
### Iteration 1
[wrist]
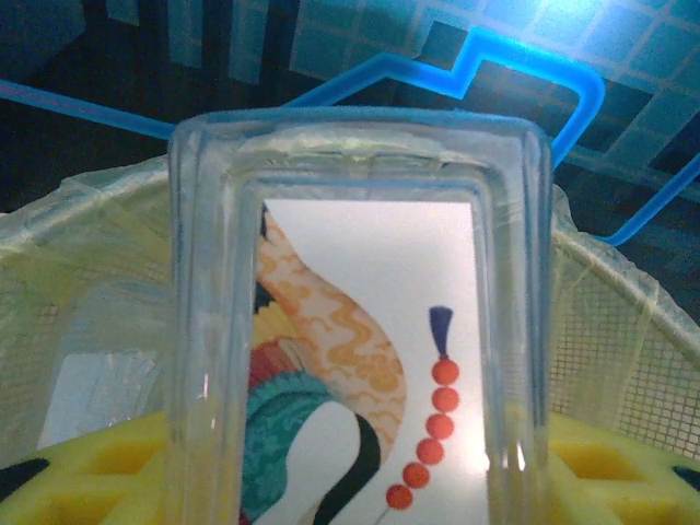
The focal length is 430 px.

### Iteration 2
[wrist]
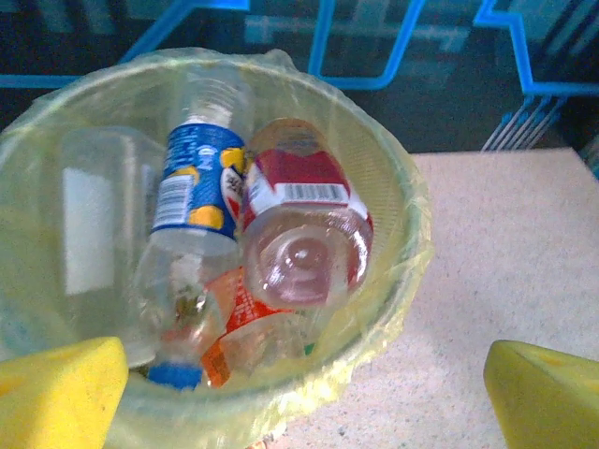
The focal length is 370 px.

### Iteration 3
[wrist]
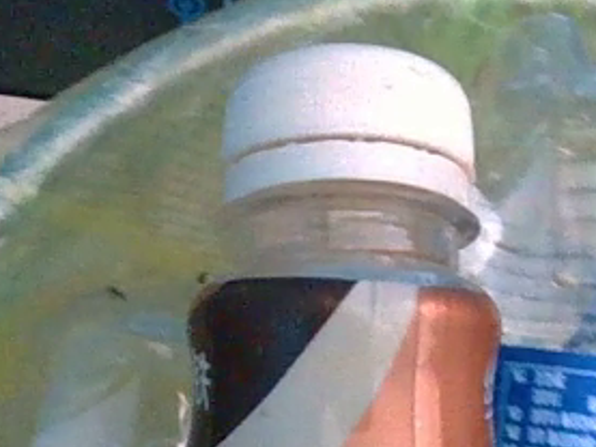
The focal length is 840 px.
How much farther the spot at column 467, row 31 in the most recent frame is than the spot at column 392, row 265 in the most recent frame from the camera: 7.3 centimeters.
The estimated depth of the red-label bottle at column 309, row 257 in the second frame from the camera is 18.4 centimeters.
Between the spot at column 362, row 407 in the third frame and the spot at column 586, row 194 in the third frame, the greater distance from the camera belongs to the spot at column 586, row 194 in the third frame.
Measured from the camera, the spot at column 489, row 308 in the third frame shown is 9.9 centimeters away.
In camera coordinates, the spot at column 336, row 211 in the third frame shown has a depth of 9.9 centimeters.
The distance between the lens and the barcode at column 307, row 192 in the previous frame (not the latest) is 17.8 centimeters.
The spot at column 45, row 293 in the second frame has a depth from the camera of 20.0 centimeters.
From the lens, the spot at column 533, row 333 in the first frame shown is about 6.5 centimeters away.
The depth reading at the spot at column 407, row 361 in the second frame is 46.7 centimeters.
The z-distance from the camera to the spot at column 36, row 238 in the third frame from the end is 10.8 centimeters.
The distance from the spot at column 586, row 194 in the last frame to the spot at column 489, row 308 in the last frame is 5.8 centimeters.
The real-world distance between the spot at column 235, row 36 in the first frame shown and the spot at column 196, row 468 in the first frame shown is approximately 30.9 centimeters.
